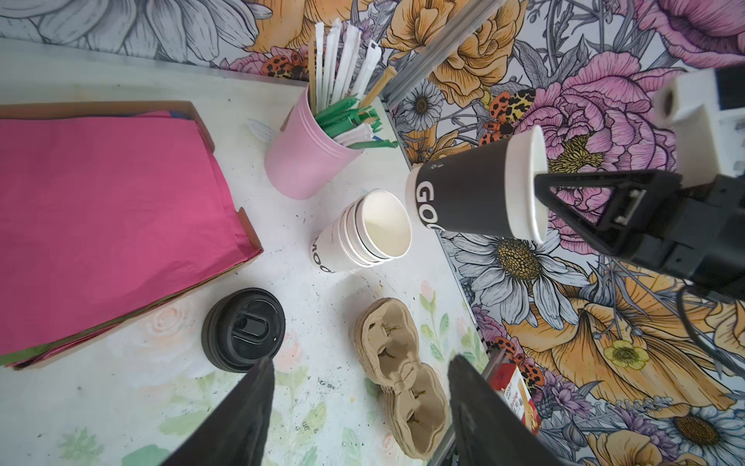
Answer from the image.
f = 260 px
Q: Compare the box at column 128, row 109 and the lid at column 244, row 322: which one is farther from the gripper's fingertips?
A: the box
Q: if the gripper stays where it is, does the pink napkin at column 120, row 225 have to go left to line up with it? (yes/no)
A: no
Q: To get the pink napkin at column 120, row 225 onto the lid at column 244, row 322, is the required image direction down or up?
A: down
